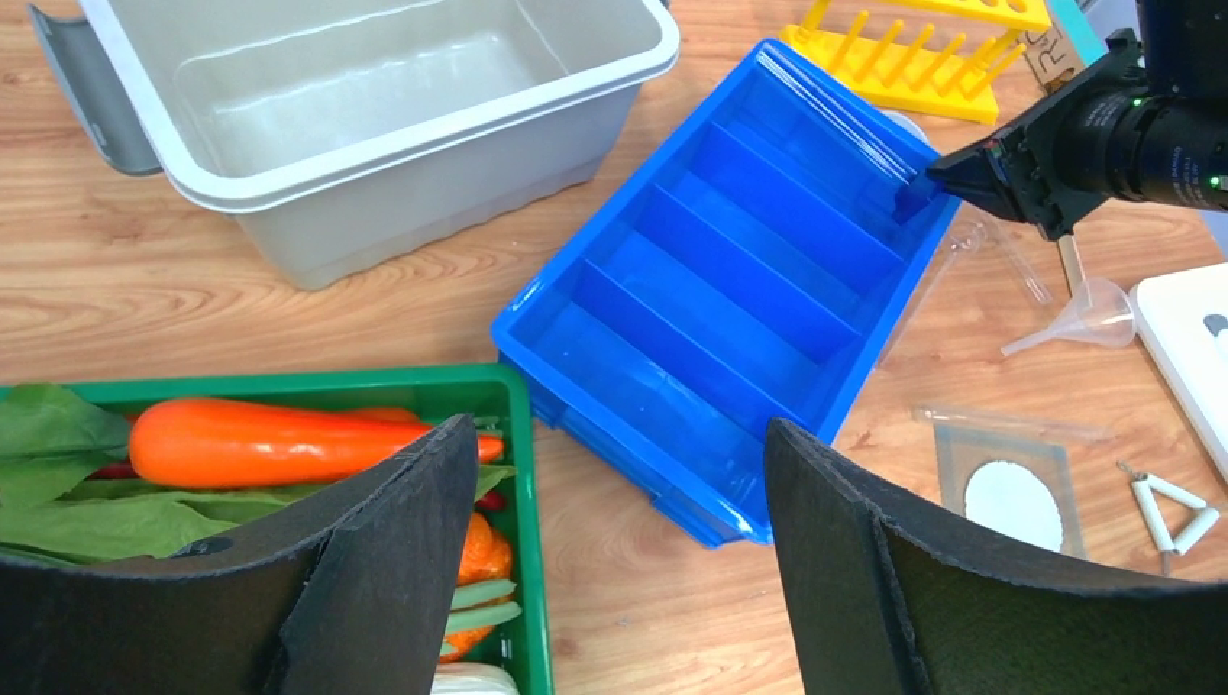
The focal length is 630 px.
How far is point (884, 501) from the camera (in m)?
0.094
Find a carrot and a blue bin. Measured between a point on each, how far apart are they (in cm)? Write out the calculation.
Carrot: pixel (210, 442), depth ≈ 29.7 cm
Blue bin: pixel (730, 319), depth ≈ 47.9 cm
Gap in the image plane ≈ 28.8 cm
Depth gap = 47.9 − 29.7 = 18.2 cm
Total distance = √(gap in the image plane² + depth gap²) = √(28.8² + 18.2²) = 34.1 cm
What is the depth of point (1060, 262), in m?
0.595
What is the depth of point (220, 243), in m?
0.417
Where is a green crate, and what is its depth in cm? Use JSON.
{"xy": [480, 390], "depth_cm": 36.9}
